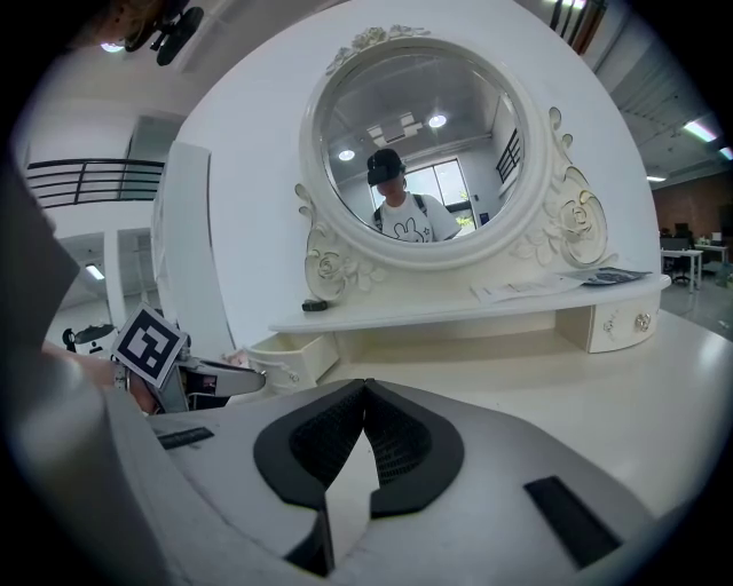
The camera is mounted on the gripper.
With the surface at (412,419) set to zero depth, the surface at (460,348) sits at 0.20 metres.
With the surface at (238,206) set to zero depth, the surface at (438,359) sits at -0.31 metres.
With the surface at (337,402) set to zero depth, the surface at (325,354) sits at 0.19 metres.
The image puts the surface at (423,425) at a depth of 0.06 metres.
